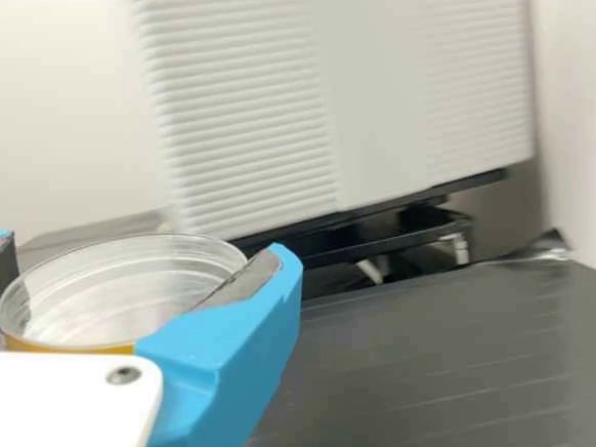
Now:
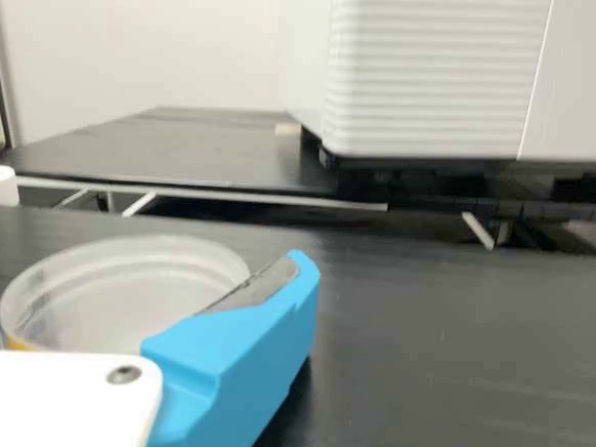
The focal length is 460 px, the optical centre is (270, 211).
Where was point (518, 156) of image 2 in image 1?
[342, 209]
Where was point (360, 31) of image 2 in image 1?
[180, 143]
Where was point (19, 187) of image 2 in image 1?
out of view
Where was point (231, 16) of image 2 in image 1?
[94, 135]
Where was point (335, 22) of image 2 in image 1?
[158, 140]
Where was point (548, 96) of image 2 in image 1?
[347, 158]
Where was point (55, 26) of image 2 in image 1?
out of view
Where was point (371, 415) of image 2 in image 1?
out of view
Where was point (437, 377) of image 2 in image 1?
[279, 430]
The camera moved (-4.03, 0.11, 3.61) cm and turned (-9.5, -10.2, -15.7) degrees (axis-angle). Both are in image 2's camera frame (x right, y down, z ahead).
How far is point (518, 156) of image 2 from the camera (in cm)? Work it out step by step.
Same point in image 1: (342, 209)
Lens distortion: small
Without the rotation = (342, 209) rotated by (9.5, 10.2, 15.7) degrees = (438, 163)
Parallax in x = 438 − 518 = -80 px
Pixels from centre = 438 − 270 = 168 px
Depth = (focal length × move right − pixels from centre × move ahead) ÷ parallax = (460 × (-4.03) − 168 × 3.61) ÷ (-80) = (-1853.8 − 606.48) ÷ (-80) = -2460.28 ÷ (-80) = 30.8 cm
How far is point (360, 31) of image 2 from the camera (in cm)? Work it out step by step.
Same point in image 1: (180, 143)
Lens distortion: small
Without the rotation = (180, 143) rotated by (9.5, 10.2, 15.7) degrees = (293, 53)
Parallax in x = 293 − 360 = -67 px
Pixels from centre = 293 − 270 = 23 px
Depth = (focal length × move right − pixels from centre × move ahead) ÷ parallax = (460 × (-4.03) − 23 × 3.61) ÷ (-67) = (-1853.8 − 83.03) ÷ (-67) = -1936.83 ÷ (-67) = 28.9 cm
